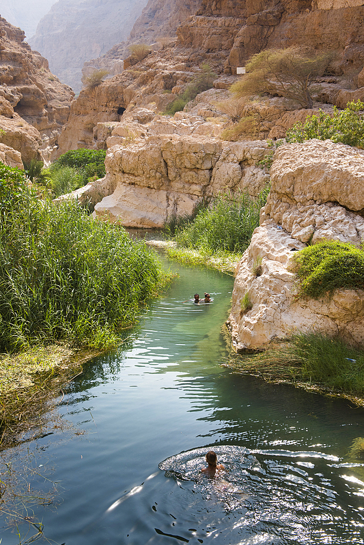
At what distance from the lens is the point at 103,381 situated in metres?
4.49

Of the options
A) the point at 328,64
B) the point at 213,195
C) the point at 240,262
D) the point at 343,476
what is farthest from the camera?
the point at 328,64

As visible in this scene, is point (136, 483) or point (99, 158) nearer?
point (136, 483)

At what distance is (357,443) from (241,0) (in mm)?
31197

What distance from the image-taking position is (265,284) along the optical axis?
4984 mm

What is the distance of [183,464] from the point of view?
2.99 m

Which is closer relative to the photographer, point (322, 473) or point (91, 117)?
point (322, 473)

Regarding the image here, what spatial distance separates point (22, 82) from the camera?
98.2ft

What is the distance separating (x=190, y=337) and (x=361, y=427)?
2.71m

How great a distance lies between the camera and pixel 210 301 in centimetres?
709

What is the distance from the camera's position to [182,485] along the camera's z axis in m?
2.77

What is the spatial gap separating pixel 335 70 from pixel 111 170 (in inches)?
447

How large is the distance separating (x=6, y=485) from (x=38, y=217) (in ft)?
13.5

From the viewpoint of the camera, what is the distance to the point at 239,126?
14.7 m

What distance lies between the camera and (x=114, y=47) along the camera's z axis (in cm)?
5700

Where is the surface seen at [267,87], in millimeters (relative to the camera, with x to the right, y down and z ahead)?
(3608, -7827, 16516)

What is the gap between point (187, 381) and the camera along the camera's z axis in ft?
14.2

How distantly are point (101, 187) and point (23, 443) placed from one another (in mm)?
13194

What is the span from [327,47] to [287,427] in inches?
839

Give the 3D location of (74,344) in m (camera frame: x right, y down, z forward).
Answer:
(-1.41, 0.94, 5.13)

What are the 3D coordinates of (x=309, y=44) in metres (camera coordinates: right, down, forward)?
(6.67, -11.95, 20.45)

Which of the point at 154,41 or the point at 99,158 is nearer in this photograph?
the point at 99,158

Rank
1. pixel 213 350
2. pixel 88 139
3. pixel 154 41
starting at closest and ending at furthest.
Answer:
1. pixel 213 350
2. pixel 88 139
3. pixel 154 41
